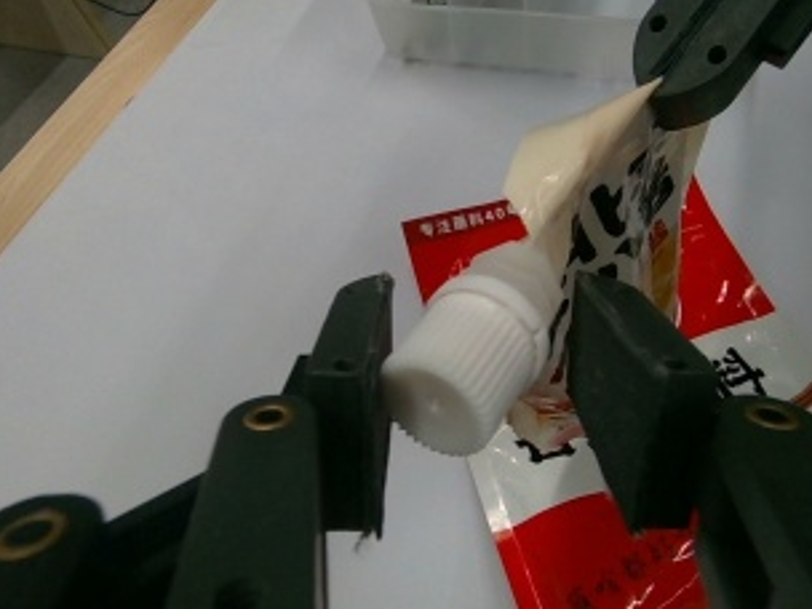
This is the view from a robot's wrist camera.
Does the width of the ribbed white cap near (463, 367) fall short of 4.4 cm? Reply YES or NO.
YES

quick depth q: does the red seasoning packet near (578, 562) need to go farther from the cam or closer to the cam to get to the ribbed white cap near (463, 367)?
Closer

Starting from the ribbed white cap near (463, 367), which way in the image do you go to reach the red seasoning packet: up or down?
Down

